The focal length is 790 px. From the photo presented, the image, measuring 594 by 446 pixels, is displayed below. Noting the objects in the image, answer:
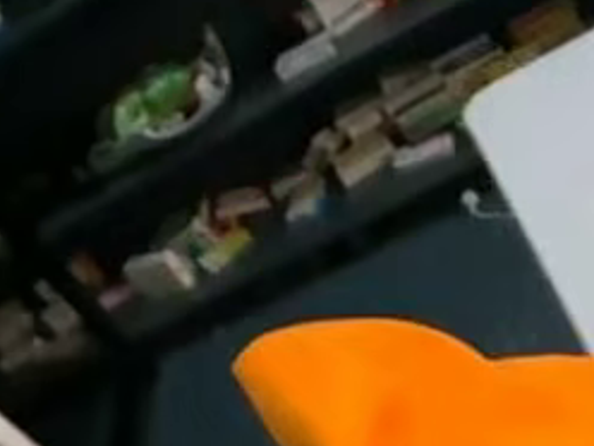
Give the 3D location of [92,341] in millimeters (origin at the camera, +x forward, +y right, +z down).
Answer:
(1994, -522, 304)

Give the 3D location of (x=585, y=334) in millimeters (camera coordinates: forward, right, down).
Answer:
(382, 143, 55)

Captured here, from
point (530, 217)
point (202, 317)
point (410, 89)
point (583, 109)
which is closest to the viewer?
point (530, 217)

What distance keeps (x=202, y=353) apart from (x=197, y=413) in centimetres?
19.9

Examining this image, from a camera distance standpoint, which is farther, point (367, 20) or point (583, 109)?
point (367, 20)

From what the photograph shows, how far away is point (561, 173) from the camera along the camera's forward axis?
0.484 m

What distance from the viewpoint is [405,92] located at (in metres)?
1.934

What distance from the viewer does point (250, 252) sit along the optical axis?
2034 millimetres

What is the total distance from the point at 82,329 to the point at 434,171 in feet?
3.261

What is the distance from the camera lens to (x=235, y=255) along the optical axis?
205.1 centimetres

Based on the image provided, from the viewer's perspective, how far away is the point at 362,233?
204.5 cm

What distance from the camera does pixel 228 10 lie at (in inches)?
70.88

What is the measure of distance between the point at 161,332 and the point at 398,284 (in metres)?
0.730

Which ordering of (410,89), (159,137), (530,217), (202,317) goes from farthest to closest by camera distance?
(202,317) → (410,89) → (159,137) → (530,217)

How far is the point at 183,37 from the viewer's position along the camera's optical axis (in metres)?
1.822

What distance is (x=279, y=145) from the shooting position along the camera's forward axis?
2052 mm

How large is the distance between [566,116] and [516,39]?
1.435m

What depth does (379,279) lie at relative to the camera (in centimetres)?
188.7

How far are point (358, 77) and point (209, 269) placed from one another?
0.606 meters

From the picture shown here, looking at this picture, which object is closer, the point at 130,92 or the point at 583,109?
the point at 583,109

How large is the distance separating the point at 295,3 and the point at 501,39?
500 mm

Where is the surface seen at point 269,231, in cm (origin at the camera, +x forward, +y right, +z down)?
(206.6, -7.1, 2.5)
